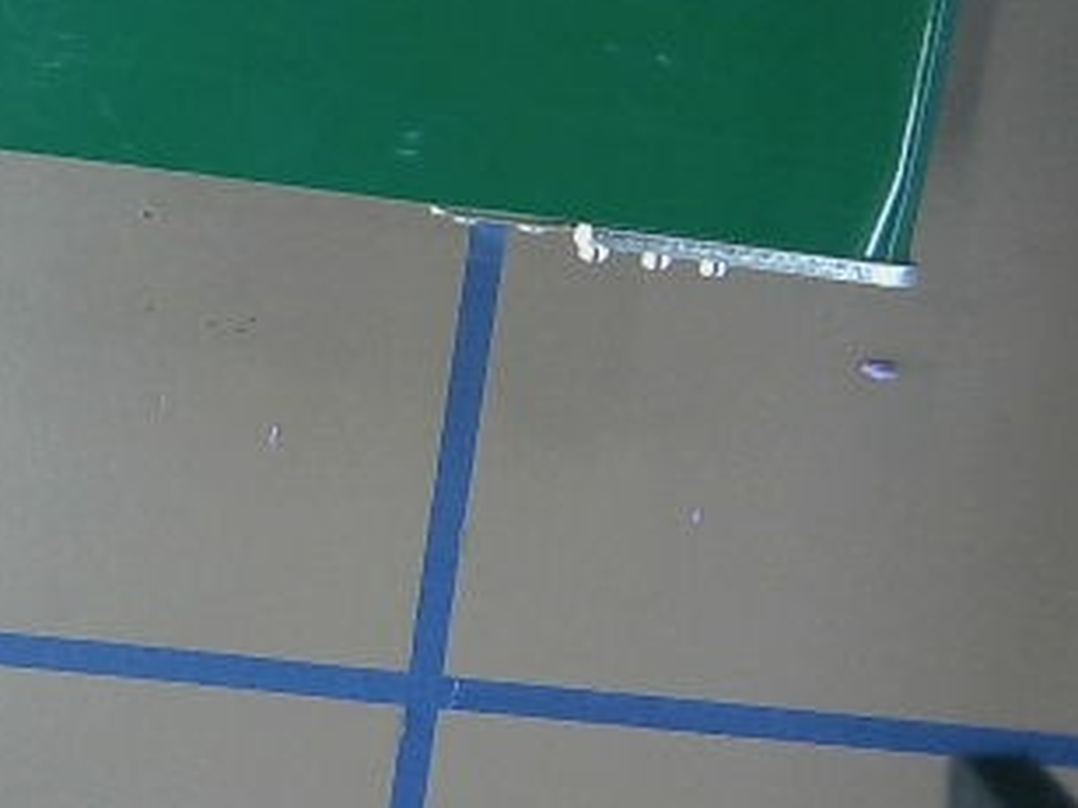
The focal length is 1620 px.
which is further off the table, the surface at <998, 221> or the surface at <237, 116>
The surface at <237, 116>
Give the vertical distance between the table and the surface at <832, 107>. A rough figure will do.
3 inches
